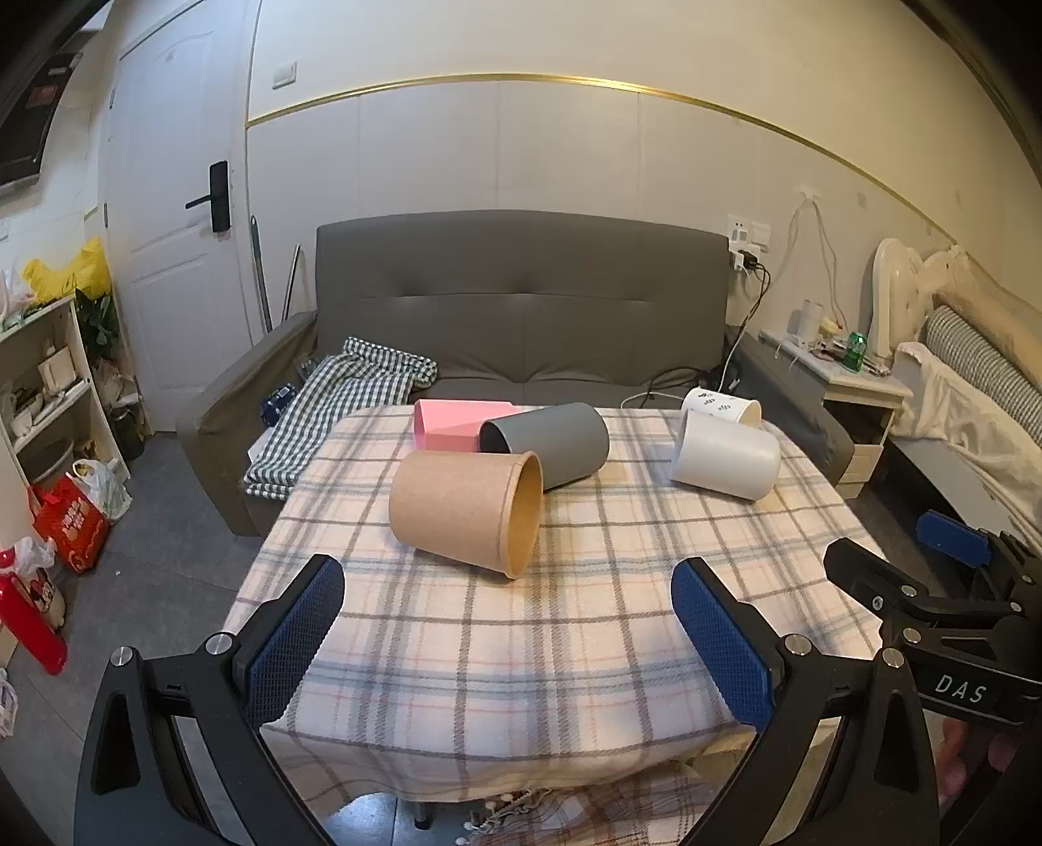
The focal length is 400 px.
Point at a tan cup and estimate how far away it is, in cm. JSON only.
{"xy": [464, 506], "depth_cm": 24.0}
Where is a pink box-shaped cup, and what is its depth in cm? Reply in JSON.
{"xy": [443, 424], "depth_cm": 35.5}
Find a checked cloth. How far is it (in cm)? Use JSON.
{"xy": [454, 682], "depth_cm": 20.6}
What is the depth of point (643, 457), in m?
0.411
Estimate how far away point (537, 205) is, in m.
0.957
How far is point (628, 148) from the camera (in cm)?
84.7
